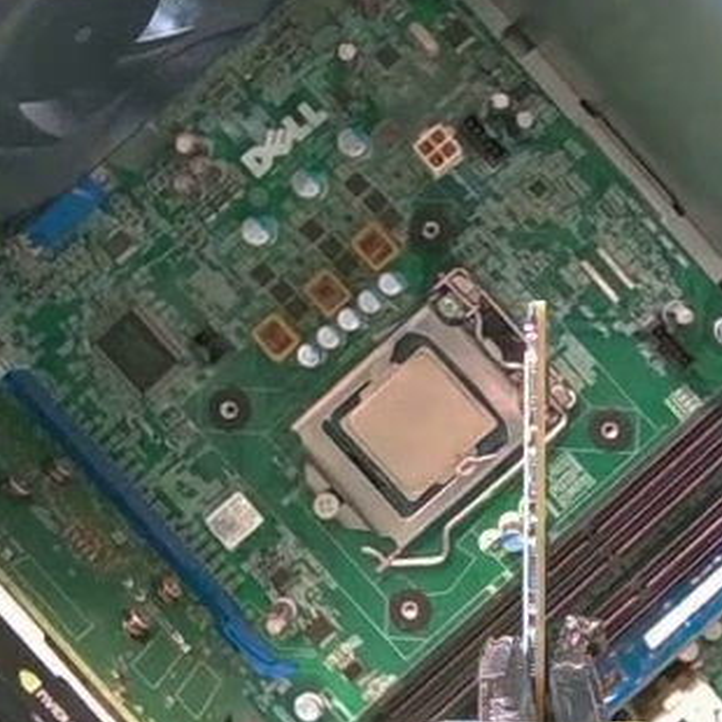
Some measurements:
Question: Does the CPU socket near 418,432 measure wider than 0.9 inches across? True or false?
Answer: True.

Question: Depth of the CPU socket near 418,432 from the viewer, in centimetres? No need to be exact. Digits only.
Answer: 25

